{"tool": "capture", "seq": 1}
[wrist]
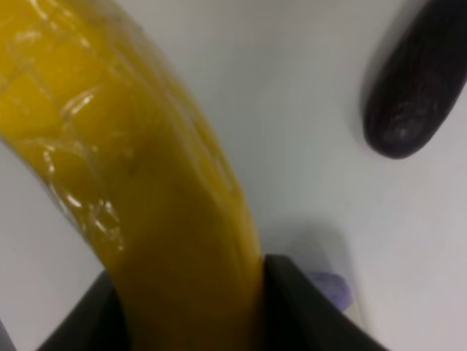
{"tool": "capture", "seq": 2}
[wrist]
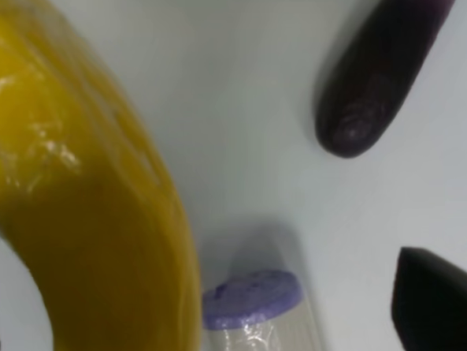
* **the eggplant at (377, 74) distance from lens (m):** 0.276
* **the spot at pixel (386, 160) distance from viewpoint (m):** 0.305
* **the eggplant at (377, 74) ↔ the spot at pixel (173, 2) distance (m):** 0.128
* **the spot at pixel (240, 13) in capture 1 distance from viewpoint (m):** 0.299
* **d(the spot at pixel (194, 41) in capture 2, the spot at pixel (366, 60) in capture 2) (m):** 0.103
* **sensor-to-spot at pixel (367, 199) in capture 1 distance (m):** 0.304
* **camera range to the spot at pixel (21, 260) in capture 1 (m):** 0.323
